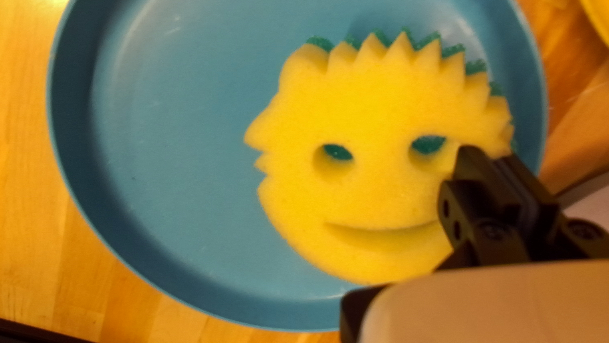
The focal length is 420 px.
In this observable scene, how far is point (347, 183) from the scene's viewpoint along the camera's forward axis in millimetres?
161

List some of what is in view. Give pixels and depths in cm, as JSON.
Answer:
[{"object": "blue plate", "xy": [180, 124], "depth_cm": 23.7}]

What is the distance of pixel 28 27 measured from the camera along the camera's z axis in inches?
8.51

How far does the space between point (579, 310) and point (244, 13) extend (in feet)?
0.61

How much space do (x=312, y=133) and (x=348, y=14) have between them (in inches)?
3.26

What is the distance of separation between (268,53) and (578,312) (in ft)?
0.60

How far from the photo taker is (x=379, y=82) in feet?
0.47

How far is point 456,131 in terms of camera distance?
0.15m

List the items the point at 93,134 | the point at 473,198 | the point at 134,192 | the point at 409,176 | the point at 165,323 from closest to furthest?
1. the point at 473,198
2. the point at 409,176
3. the point at 93,134
4. the point at 134,192
5. the point at 165,323

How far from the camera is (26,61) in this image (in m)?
0.22

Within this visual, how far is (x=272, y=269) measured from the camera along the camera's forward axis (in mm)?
285

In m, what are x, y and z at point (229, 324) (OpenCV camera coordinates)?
(-0.056, 0.115, 0.316)

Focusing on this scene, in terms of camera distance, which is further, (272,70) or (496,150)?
(272,70)

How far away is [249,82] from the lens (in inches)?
8.85

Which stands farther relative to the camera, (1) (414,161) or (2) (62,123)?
(2) (62,123)

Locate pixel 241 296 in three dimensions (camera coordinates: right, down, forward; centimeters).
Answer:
(-4.3, 8.5, 28.8)

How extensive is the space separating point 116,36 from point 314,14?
0.10 m

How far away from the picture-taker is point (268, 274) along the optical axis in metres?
0.29
